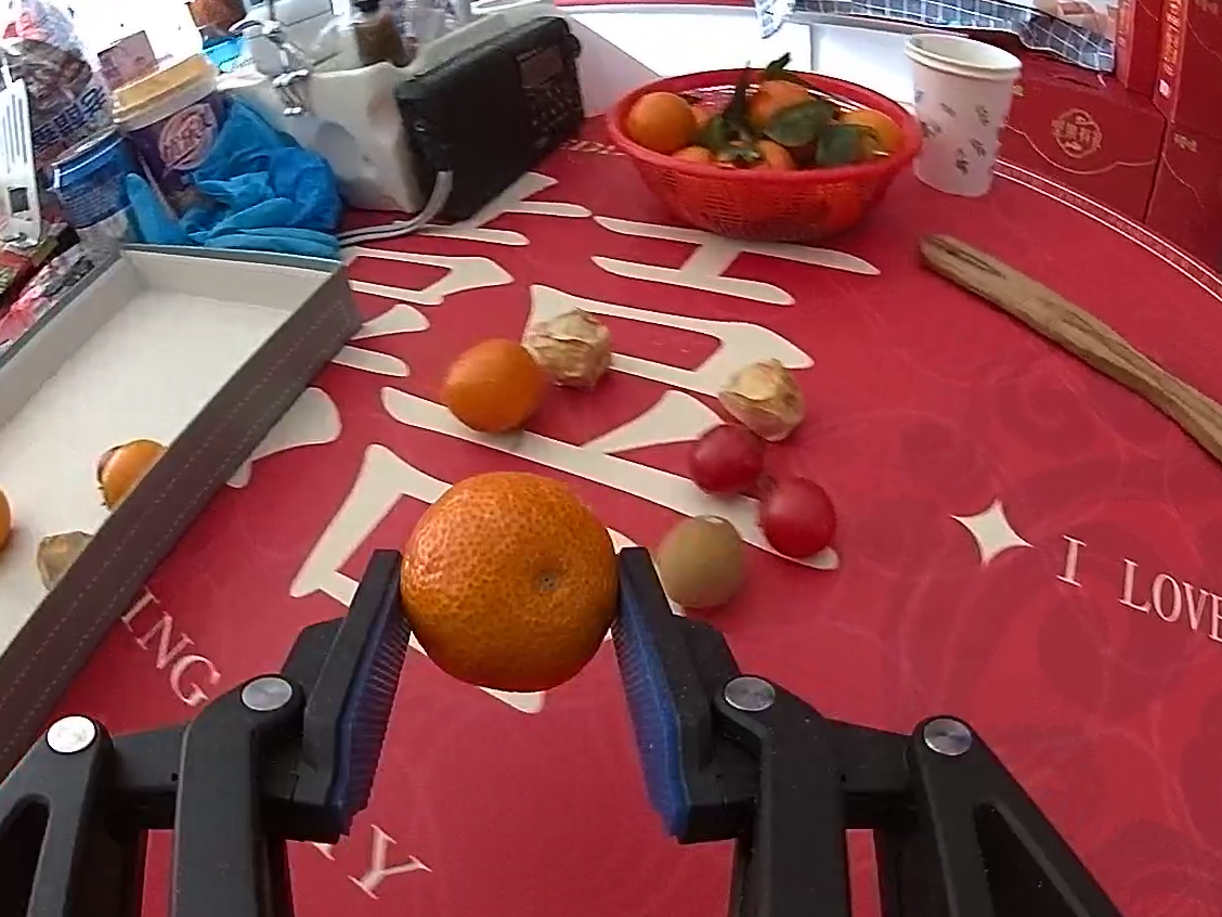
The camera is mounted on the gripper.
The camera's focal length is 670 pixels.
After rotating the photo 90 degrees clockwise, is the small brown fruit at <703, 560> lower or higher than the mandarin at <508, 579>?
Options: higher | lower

lower

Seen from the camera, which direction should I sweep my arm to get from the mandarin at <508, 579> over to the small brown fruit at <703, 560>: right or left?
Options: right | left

right

